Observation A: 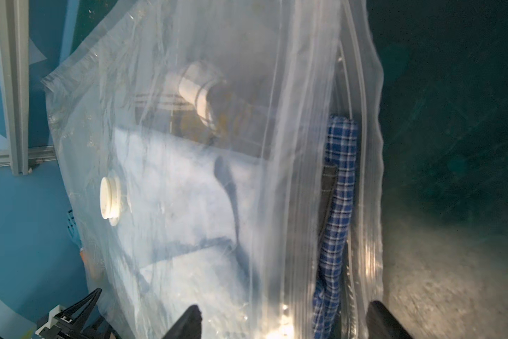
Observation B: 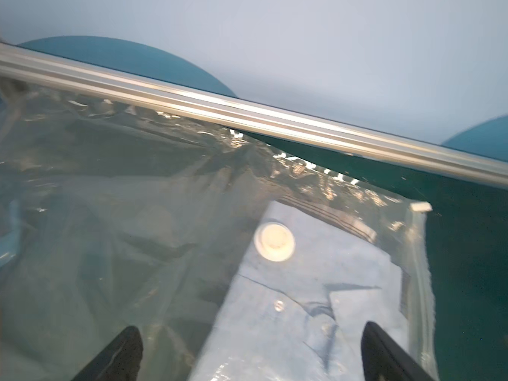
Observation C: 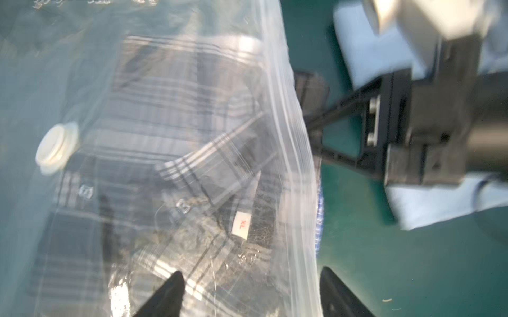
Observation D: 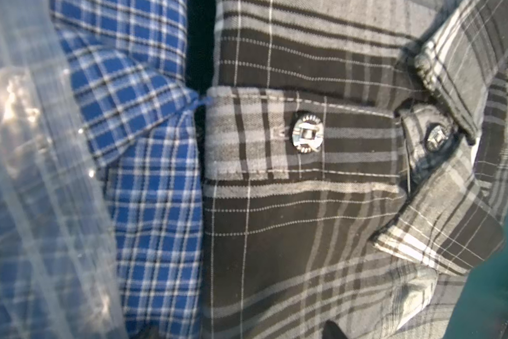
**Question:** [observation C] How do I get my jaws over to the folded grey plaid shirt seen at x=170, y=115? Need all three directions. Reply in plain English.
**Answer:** The fingertips will meet the folded grey plaid shirt seen at x=170, y=115 after a gripper-frame move of 91 millimeters to the left, 40 millimeters up and 136 millimeters forward.

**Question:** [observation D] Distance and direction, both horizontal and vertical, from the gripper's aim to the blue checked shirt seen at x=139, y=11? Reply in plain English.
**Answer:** The alignment correction needed for the blue checked shirt seen at x=139, y=11 in the gripper frame is 29 millimeters to the left and 86 millimeters up.

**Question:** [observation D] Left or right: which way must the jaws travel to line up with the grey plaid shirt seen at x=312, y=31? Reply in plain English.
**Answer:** Aligning the TCP with the grey plaid shirt seen at x=312, y=31 requires a shift to the right.

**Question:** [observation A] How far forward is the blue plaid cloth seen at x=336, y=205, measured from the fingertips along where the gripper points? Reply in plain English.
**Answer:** Measured along the approach axis, the fingertips are short of the blue plaid cloth seen at x=336, y=205 by 48 millimeters.

